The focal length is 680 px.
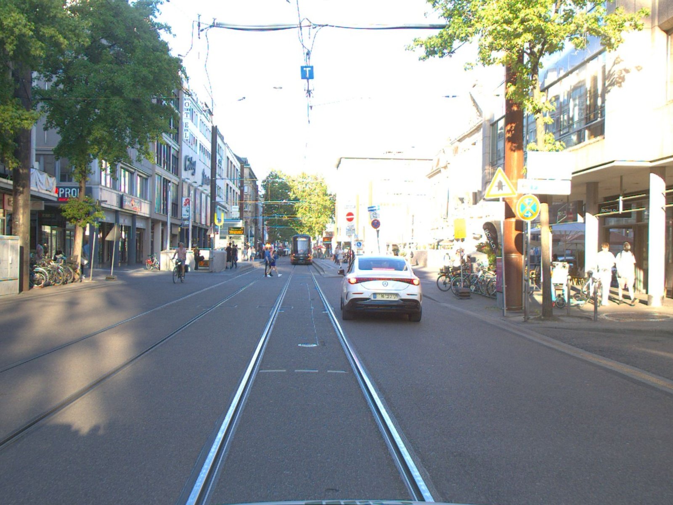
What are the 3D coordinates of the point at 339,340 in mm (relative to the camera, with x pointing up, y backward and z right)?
(-1507, -12280, 57)

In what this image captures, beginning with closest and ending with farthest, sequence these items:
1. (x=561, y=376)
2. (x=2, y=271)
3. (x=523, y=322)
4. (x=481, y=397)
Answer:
1. (x=481, y=397)
2. (x=561, y=376)
3. (x=523, y=322)
4. (x=2, y=271)

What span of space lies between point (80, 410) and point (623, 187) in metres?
23.9

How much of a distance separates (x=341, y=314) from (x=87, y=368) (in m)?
8.84

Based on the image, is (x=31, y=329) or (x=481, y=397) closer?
(x=481, y=397)

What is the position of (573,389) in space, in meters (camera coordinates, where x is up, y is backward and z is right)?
(-1.54, -8.06, 2.79)

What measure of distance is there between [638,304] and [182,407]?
16322 millimetres

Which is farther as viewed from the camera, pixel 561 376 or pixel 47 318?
pixel 47 318

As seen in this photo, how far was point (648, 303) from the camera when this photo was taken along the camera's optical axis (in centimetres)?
1988

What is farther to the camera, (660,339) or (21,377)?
(660,339)

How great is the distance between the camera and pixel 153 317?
15.4 m

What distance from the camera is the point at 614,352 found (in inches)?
453

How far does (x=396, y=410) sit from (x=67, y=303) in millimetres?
13731

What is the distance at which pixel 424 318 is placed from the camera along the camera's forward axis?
15.4 metres

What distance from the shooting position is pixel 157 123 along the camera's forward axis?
2606cm

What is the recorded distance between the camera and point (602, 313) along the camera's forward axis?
57.4ft

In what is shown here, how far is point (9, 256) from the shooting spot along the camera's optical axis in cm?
1897

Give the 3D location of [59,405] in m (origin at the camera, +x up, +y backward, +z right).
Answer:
(-1.46, -6.72, -2.77)

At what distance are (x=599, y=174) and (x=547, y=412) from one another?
16593 millimetres

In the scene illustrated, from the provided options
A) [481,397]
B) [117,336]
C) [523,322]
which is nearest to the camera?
[481,397]

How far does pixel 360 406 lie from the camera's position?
685cm

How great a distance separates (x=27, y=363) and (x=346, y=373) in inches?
172

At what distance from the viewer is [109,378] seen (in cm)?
837
